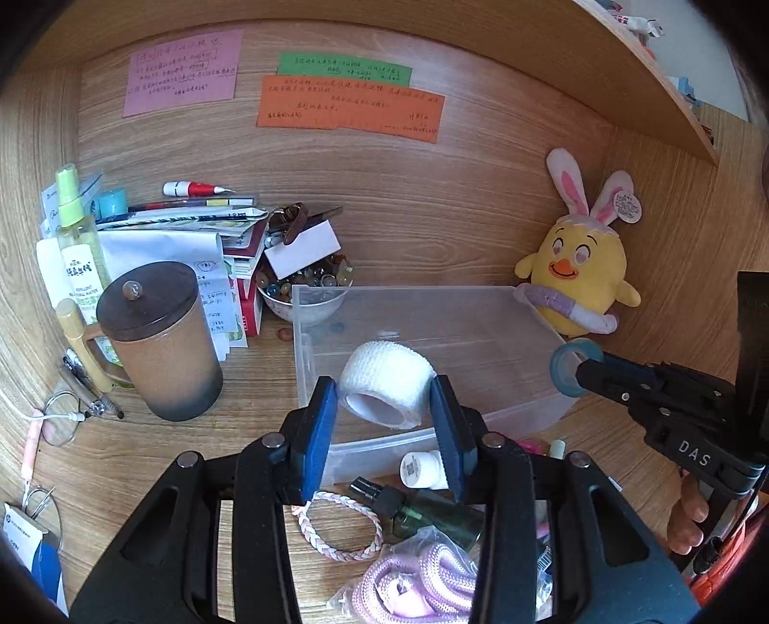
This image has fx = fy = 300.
Cropping away the upper part of the picture bit by bit, which of the dark green bottle at (432, 513) or the yellow chick plush is the last to remain?
the dark green bottle
If you scanned the image starting at its right edge, which would you reach last, the lidded brown mug or the dark green bottle at (432, 513)?
the lidded brown mug
Within the frame, could more equal-width items be lined up side by side to the right of the lidded brown mug than to its left?
yes
Turn the photo upside down with a half-turn. Is the white bandage roll at (386, 385) then to the left or right of the tape roll at (572, 368)?
right
In the horizontal range covered by the yellow chick plush and the dark green bottle at (432, 513), is the yellow chick plush at the left or right end?
right
If a printer prints this photo starting from its bottom edge, which of the dark green bottle at (432, 513) or the lidded brown mug gets printed first?
the dark green bottle
